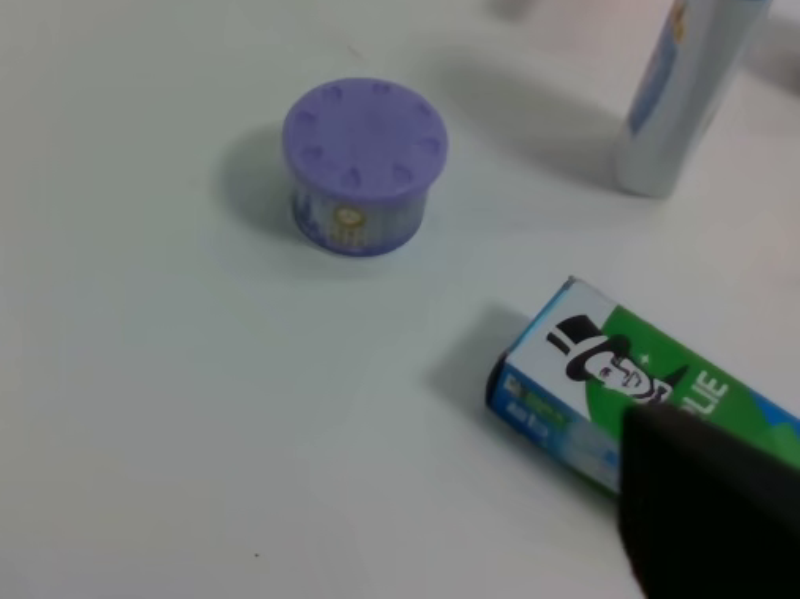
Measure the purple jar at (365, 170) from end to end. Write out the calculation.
Actual span ≈ 8.6 cm
Opposite edges: (365, 79), (365, 256)
Span in pixels = 256 - 79 = 177 px
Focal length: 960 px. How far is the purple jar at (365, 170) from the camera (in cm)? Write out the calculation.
Distance from the camera = focal length · actual span / span in pixels = 960 · 8.6 / 177 = 46.6 cm
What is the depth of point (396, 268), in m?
0.47
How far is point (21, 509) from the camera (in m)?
0.39
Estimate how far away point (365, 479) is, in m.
0.40
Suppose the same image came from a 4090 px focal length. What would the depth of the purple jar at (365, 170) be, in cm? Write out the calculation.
Distance from the camera = focal length · actual span / span in pixels = 4090 · 8.6 / 177 = 198.7 cm
